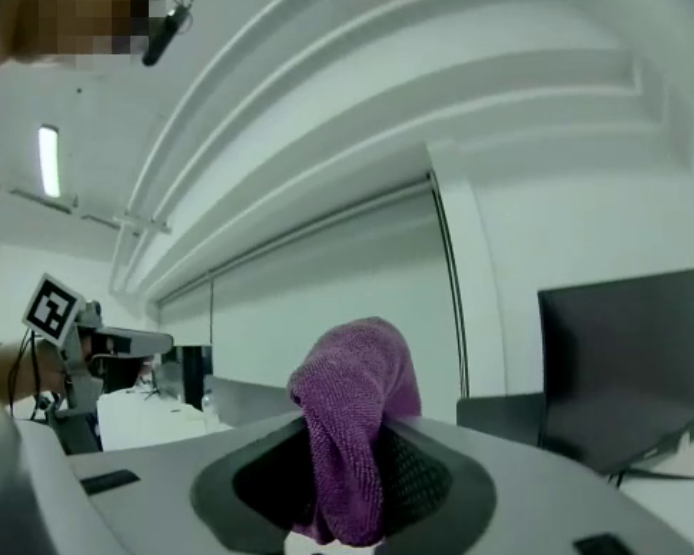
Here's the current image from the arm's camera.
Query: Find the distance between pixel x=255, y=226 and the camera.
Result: 111.6 centimetres.
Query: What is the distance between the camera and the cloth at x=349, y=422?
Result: 7.5 centimetres.
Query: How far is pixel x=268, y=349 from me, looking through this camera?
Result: 114.7 centimetres.
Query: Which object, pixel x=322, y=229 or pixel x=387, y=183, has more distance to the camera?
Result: Pixel x=322, y=229.
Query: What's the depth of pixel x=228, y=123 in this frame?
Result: 72.3 centimetres.
